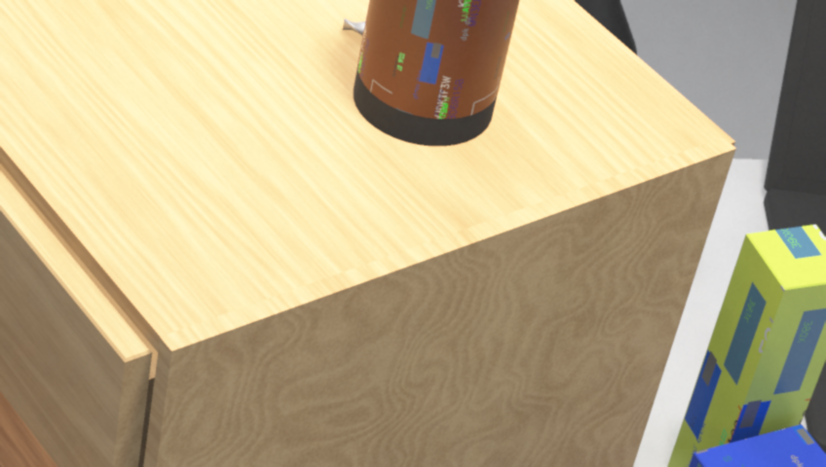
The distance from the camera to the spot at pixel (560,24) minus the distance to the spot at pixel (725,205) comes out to -45.7 cm.
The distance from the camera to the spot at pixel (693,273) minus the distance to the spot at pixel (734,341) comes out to -16.7 cm.
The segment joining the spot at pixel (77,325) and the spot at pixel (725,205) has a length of 71.3 cm.
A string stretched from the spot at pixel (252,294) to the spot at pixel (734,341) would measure 40.8 cm.
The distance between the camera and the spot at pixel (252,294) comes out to 88.3 cm.
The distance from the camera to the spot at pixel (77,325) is 88.5 cm.
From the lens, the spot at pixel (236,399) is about 89.5 cm away.
